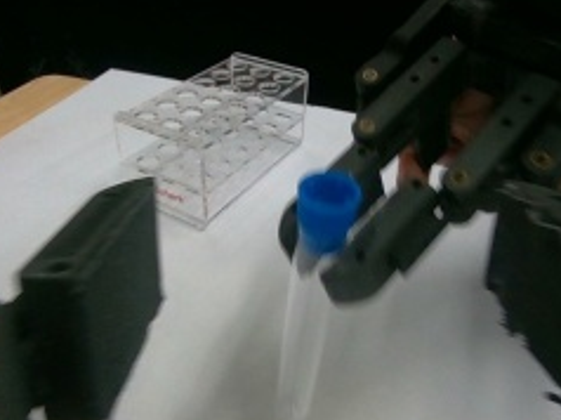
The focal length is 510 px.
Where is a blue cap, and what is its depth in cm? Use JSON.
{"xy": [328, 204], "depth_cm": 14.1}
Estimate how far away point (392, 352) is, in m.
0.30
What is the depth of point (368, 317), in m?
0.32
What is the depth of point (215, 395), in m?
0.27
